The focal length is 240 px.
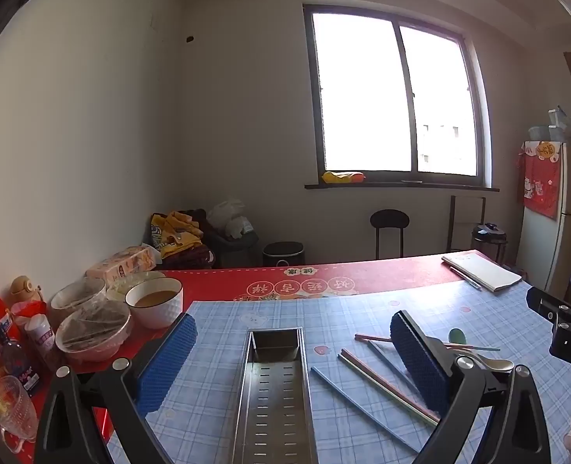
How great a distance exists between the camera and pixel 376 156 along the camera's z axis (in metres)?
1.479

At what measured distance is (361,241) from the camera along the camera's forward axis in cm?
145.9

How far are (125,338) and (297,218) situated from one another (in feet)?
3.862

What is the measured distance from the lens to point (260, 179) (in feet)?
4.578

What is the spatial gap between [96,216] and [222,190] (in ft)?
2.690

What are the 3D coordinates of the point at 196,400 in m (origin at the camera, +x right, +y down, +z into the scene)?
(-0.137, 0.252, 0.279)

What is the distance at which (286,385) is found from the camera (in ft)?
1.020

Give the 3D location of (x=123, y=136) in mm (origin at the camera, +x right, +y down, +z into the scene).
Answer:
(-694, -417, 804)

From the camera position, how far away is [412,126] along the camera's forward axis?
1400 mm

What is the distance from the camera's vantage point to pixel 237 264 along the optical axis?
4.555ft

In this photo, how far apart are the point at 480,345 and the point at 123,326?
67.8 centimetres

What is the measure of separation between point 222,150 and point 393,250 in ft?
4.055

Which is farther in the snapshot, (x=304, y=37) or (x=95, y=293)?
(x=304, y=37)

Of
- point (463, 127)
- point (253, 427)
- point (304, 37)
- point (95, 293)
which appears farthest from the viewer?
point (463, 127)

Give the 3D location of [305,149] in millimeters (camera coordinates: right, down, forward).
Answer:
(115, -488, 1352)

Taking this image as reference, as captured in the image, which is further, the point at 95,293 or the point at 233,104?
the point at 233,104

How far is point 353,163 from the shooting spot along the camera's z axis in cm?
149.6

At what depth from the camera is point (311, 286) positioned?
62.6cm

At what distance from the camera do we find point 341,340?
406 mm

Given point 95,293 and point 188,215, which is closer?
point 95,293

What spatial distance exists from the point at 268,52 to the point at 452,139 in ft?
4.774

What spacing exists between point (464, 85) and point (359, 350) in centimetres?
216.5

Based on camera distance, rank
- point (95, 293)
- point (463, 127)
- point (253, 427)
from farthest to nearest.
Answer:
point (463, 127) > point (95, 293) > point (253, 427)
